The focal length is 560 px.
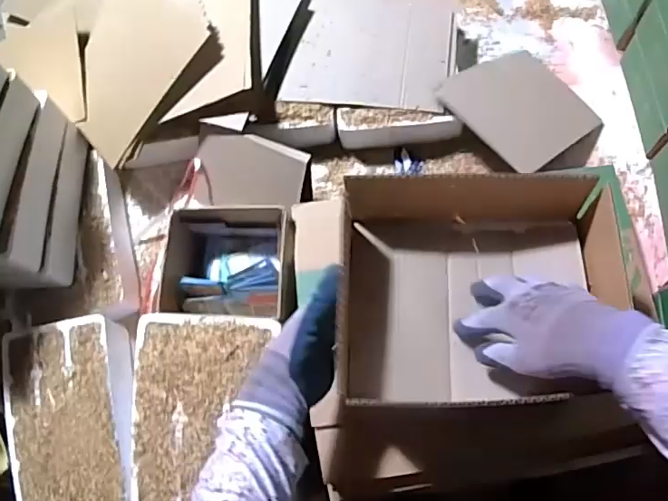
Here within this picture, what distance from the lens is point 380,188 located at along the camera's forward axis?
0.52 m

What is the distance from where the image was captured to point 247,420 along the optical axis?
1.513 feet

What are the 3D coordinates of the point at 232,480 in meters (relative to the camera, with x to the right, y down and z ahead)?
(-0.090, 0.186, 0.425)

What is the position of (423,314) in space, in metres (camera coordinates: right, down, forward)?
(0.087, 0.063, 0.541)

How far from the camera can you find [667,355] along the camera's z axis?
333mm

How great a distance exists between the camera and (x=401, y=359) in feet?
1.71

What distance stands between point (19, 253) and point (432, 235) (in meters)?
0.53

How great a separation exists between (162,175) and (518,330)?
2.136 feet

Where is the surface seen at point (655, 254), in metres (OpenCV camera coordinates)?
(0.480, 0.011, 0.740)

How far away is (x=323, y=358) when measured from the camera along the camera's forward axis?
50.4cm

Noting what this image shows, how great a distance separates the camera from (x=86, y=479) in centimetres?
58.4

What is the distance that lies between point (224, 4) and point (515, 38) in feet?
1.61

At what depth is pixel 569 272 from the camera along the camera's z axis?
0.54 m

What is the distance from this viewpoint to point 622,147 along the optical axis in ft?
2.62

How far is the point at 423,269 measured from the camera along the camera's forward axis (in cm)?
56.0

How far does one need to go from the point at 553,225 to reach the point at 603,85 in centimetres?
43.0
